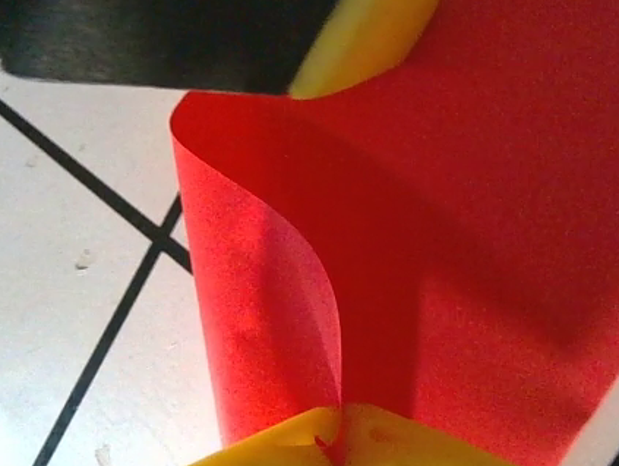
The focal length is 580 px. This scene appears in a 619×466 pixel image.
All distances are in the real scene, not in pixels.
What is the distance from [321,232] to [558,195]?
0.140 ft

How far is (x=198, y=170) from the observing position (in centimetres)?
12.2

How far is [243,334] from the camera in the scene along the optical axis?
115 mm

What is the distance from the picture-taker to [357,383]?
4.09 inches

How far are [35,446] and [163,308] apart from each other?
0.172ft

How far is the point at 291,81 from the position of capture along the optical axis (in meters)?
0.081

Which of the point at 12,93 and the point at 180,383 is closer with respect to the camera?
the point at 180,383

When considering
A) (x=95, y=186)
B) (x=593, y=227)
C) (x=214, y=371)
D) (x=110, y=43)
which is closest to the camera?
(x=110, y=43)

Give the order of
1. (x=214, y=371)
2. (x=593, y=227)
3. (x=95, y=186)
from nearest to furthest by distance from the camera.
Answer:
(x=593, y=227), (x=214, y=371), (x=95, y=186)

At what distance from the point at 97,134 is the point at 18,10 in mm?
85

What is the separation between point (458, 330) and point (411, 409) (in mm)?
16

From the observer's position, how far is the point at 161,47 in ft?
0.231

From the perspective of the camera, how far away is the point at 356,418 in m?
0.084

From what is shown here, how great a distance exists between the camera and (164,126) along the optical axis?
138mm

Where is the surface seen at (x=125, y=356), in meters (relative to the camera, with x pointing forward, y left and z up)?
(0.136, 0.043, -0.029)

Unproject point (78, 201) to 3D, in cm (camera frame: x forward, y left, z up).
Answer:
(14.9, 5.9, 0.8)

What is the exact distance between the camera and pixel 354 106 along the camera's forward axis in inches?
4.34

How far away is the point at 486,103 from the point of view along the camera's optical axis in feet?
0.330

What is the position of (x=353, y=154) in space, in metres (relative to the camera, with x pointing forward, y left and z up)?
(0.110, -0.008, 0.015)

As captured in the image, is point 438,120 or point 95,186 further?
point 95,186

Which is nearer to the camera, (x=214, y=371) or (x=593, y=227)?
(x=593, y=227)

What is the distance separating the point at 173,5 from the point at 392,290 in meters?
0.061
